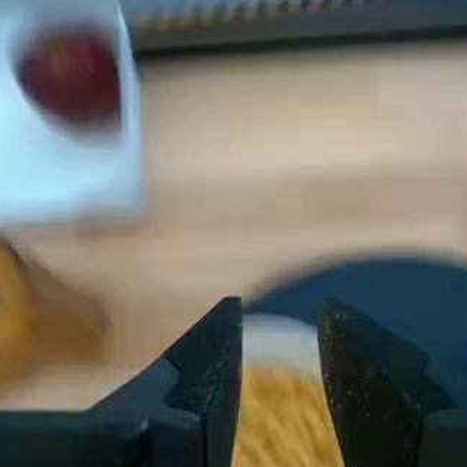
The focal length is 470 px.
[request] I'm curious, is the red fruit at <73, 73> wider than 10 cm?
[reply] No
[request] Which way should someone move the red fruit at <73, 73> so it appears centred left-to-right in the photo, with the camera unchanged?
[reply] right
